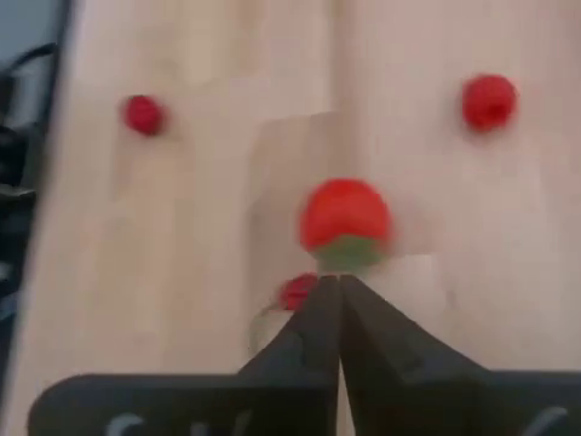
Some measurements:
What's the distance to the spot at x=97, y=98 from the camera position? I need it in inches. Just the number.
10.7
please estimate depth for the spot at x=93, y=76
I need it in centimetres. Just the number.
28.0
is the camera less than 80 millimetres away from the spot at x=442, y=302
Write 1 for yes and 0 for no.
0
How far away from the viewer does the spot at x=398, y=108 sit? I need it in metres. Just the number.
0.198
